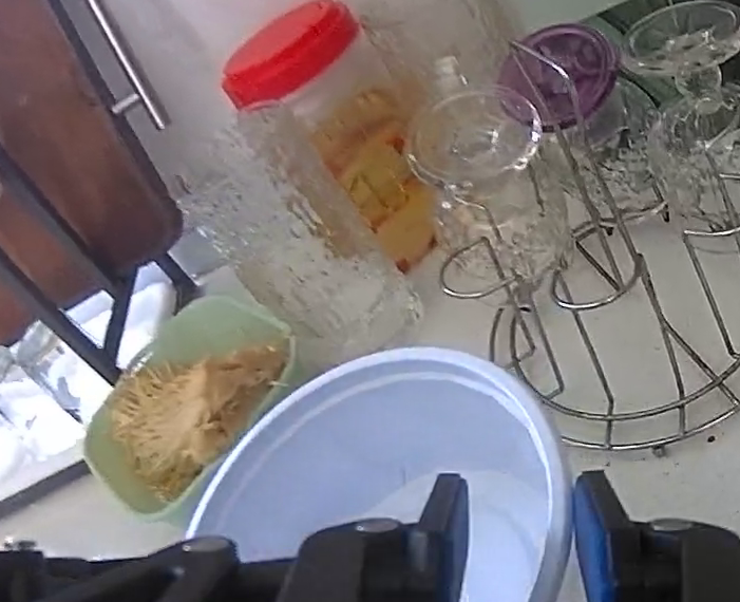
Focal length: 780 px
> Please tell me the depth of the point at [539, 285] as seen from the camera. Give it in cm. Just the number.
43.1
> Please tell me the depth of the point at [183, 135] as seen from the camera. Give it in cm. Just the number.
52.7
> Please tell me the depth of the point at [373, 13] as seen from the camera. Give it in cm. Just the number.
44.1
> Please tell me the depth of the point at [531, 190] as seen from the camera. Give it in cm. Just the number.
35.7
